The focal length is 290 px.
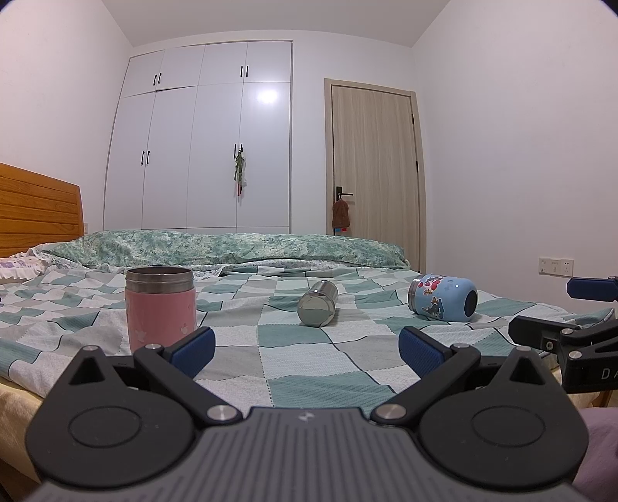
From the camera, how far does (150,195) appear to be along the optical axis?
216.5cm

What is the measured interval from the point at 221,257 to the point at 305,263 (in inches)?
13.17

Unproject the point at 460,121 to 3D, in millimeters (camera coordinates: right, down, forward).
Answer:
(1202, -1076, 1852)

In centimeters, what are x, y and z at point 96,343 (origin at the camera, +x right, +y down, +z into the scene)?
(-27.4, 11.0, 28.7)

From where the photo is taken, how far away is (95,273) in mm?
831

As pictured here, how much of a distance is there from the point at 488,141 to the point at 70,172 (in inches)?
120.09

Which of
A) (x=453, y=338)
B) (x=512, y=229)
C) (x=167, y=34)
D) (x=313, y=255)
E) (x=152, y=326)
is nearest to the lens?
(x=152, y=326)

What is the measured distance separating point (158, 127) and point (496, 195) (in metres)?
2.745

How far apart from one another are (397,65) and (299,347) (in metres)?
3.052

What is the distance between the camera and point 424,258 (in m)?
2.482

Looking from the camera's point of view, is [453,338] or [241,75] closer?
[453,338]

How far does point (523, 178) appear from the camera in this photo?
130.8 centimetres

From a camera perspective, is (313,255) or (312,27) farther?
(312,27)

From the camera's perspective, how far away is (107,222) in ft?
6.967

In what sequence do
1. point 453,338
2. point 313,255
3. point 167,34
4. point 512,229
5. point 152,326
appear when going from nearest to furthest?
point 152,326
point 453,338
point 313,255
point 512,229
point 167,34

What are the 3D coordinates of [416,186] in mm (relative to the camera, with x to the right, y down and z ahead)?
(992, -648, 2447)

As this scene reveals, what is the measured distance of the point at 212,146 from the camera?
220.9 cm

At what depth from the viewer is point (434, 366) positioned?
103 millimetres

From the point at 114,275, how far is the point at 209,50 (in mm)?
2436

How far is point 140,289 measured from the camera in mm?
247

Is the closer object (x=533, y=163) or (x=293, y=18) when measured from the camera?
(x=533, y=163)

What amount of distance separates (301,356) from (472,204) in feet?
6.612

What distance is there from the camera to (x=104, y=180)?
2.098m
